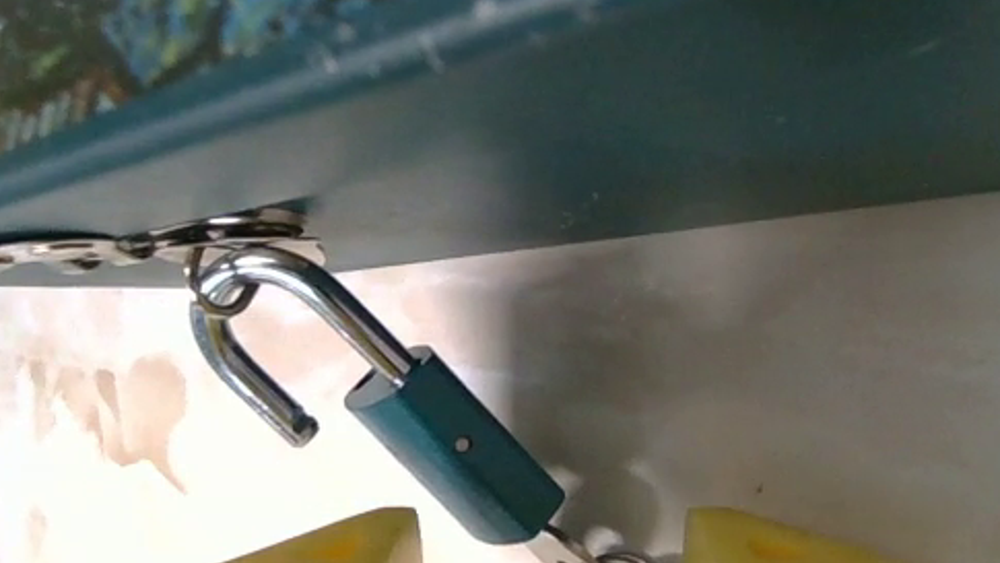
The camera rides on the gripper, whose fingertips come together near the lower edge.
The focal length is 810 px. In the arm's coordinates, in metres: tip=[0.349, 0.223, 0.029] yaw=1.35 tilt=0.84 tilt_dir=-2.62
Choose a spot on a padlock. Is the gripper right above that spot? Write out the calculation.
Padlock: pixel (450, 450)
Spot straight below the gripper: (633, 521)
Error right in the image ≈ -0.010 m
Error up in the image ≈ 0.011 m
Image right, in the arm's axes = (cos(yaw), sin(yaw)) = (cos(1.35), sin(1.35)) = (0.219, 0.976)
Image up, in the arm's axes = (-sin(yaw), cos(yaw)) = (-0.976, 0.219)
Move = error right * image right + error up * image up = -0.010 * (0.219, 0.976) + 0.011 * (-0.976, 0.219) = (-0.013, -0.007) m
Goal = tip + move = (0.349, 0.223) + (-0.013, -0.007) = (0.336, 0.216) m
Length of the move = sqrt((-0.013)^2 + (-0.007)^2) = 0.015 m
Lined up (within 0.02 m)? 0.015 < 0.02, so yes
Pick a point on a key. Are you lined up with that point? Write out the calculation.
Key: pixel (580, 559)
Spot straight below the gripper: (633, 521)
Error right in the image ≈ -0.004 m
Error up in the image ≈ -0.004 m
Image right, in the arm's axes = (cos(yaw), sin(yaw)) = (cos(1.35), sin(1.35)) = (0.219, 0.976)
Image up, in the arm's axes = (-sin(yaw), cos(yaw)) = (-0.976, 0.219)
Move = error right * image right + error up * image up = -0.004 * (0.219, 0.976) + (-0.004) * (-0.976, 0.219) = (0.003, -0.005) m
Goal = tip + move = (0.349, 0.223) + (0.003, -0.005) = (0.352, 0.218) m
Length of the move = sqrt(0.003^2 + (-0.005)^2) = 0.006 m
Lined up (within 0.02 m)? 0.006 < 0.02, so yes
